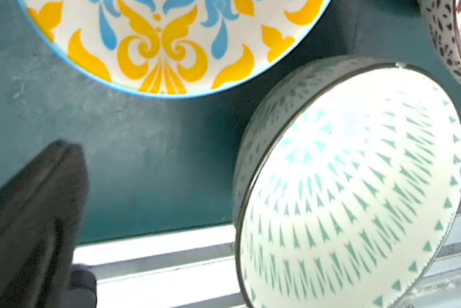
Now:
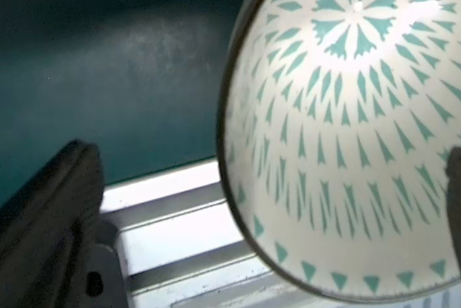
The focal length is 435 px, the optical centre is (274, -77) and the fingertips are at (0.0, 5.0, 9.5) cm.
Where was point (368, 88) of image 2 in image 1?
[304, 191]
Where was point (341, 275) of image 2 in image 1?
out of view
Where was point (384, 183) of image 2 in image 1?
[308, 261]
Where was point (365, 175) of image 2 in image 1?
[296, 254]
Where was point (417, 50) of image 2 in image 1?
[340, 168]
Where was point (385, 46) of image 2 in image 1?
[321, 162]
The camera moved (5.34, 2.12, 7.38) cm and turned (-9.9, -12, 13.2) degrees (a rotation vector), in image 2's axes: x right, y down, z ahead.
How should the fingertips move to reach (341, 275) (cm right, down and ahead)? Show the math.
Match in image 1: out of view, so can't triangulate
Depth ~ 11.7 cm
Right of the camera ~ 1.8 cm
Down from the camera ~ 8.9 cm
From the fingertips = (right, down, depth) - fingertips = (1.8, 8.9, 11.7) - (0.0, 5.0, 9.5) = (1.8, 3.9, 2.2) cm
Between the fingers? no
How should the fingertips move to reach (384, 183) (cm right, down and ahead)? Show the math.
Match in image 1: (308, 261)
Lens distortion: small, but non-square pixels can throw off triangulation
Depth ~ 14.3 cm
Right of the camera ~ 3.6 cm
Down from the camera ~ 8.0 cm
From the fingertips = (right, down, depth) - fingertips = (3.6, 8.0, 14.3) - (0.0, 5.0, 9.5) = (3.6, 3.0, 4.8) cm
Between the fingers? no
